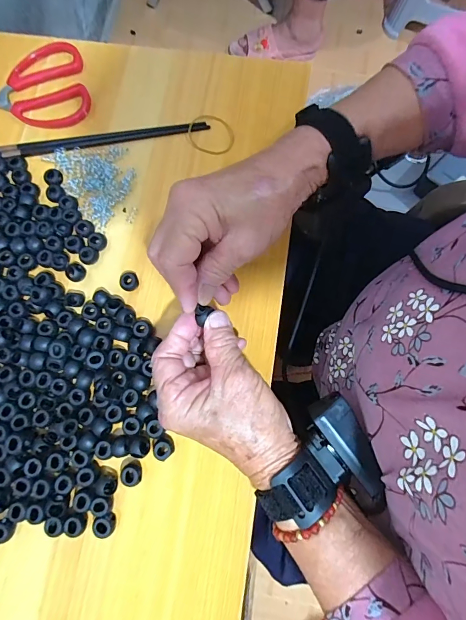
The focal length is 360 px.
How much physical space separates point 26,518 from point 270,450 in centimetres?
21.1

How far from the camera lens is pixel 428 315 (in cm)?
24.5

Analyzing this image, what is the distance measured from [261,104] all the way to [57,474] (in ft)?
1.33

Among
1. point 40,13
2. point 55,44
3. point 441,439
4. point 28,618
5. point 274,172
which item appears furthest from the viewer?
point 40,13

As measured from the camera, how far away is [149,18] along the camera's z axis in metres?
1.04

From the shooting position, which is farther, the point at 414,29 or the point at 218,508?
the point at 414,29

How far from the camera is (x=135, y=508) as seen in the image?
0.32 m

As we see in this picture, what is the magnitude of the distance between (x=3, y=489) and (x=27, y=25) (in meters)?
0.90

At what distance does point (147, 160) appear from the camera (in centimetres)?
36.7

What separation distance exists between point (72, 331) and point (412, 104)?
327mm

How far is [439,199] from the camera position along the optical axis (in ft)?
1.29

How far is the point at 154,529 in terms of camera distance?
1.034 feet

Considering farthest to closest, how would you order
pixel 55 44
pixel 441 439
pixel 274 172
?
pixel 55 44 → pixel 274 172 → pixel 441 439

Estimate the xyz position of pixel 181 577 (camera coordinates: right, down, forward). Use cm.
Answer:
(-4.2, 21.4, 30.9)

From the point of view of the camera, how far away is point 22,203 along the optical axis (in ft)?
1.15

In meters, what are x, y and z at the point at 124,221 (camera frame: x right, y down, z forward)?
(-0.109, -0.090, 0.356)

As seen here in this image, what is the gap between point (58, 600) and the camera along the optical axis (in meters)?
0.30

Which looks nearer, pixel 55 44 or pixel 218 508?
pixel 218 508

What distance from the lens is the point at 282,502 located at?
0.24m

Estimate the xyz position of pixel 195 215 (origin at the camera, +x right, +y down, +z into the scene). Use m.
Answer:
(-0.024, -0.062, 0.228)

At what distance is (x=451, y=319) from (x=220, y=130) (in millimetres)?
288

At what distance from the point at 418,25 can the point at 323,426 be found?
3.923 ft

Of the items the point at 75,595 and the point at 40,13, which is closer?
the point at 75,595
